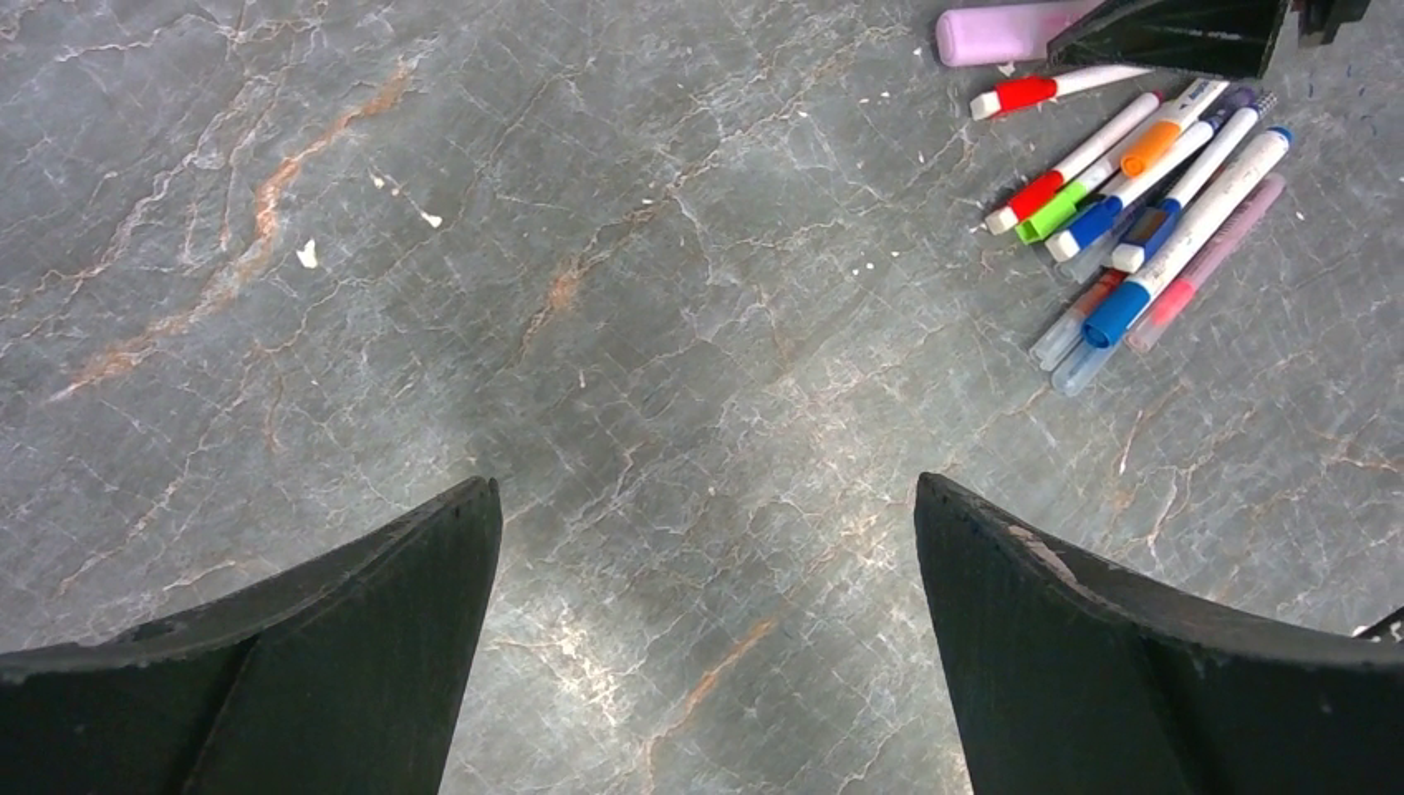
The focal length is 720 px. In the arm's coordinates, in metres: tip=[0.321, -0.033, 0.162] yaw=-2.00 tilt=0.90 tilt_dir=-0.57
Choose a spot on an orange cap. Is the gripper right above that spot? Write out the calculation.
Orange cap: at (1148, 149)
Spot straight below the gripper: (642, 446)
Offset right in the image ≈ 0.230 m
Offset up in the image ≈ 0.134 m
Image right, in the arm's axes = (cos(yaw), sin(yaw)) = (cos(-2.00), sin(-2.00)) = (-0.416, -0.909)
Image up, in the arm's axes = (-sin(yaw), cos(yaw)) = (0.909, -0.416)
Move = offset right × image right + offset up × image up = 0.230 × (-0.416, -0.909) + 0.134 × (0.909, -0.416) = (0.026, -0.265) m
Goal = tip + move = (0.321, -0.033) + (0.026, -0.265) = (0.347, -0.298) m
Length of the move = √(0.026² + (-0.265)²) = 0.266 m
Lined up (within 0.02 m)? 0.266 ≥ 0.02, so no
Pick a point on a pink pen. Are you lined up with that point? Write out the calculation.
Pink pen: at (1221, 247)
Spot straight below the gripper: (642, 446)
Offset right in the image ≈ 0.284 m
Offset up in the image ≈ 0.094 m
Image right, in the arm's axes = (cos(yaw), sin(yaw)) = (cos(-2.00), sin(-2.00)) = (-0.416, -0.909)
Image up, in the arm's axes = (-sin(yaw), cos(yaw)) = (0.909, -0.416)
Move = offset right × image right + offset up × image up = 0.284 × (-0.416, -0.909) + 0.094 × (0.909, -0.416) = (-0.033, -0.297) m
Goal = tip + move = (0.321, -0.033) + (-0.033, -0.297) = (0.288, -0.330) m
Length of the move = √((-0.033)² + (-0.297)²) = 0.299 m
Lined up (within 0.02 m)? 0.299 ≥ 0.02, so no
